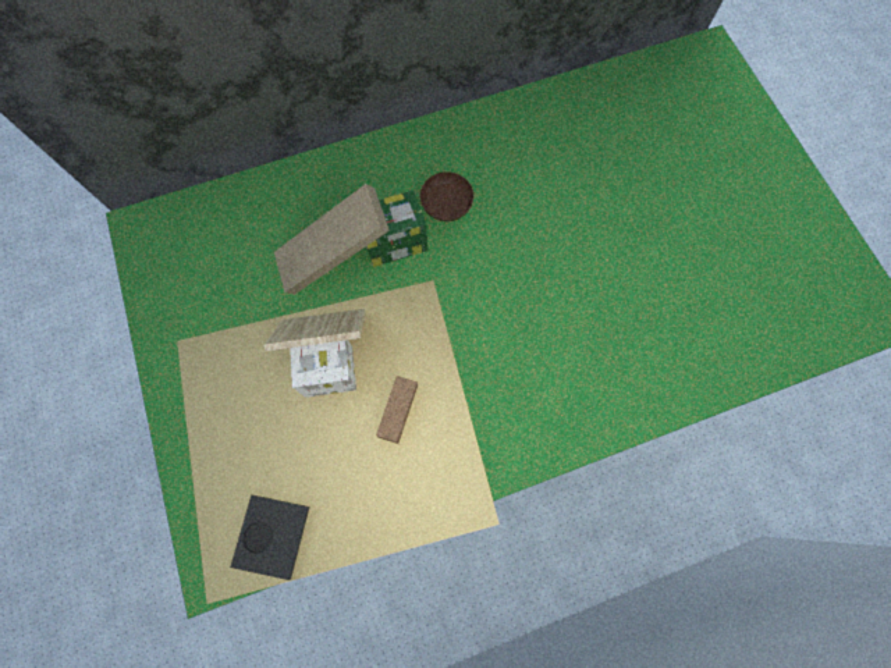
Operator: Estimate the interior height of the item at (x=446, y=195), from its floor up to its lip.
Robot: 2 centimeters
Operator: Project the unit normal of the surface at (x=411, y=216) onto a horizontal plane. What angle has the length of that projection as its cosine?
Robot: 90 deg
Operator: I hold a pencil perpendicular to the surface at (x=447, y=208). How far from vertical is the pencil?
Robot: 0 deg
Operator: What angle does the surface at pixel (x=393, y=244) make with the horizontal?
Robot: 90 deg
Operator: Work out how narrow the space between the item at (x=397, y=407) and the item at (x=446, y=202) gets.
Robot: 26 centimeters
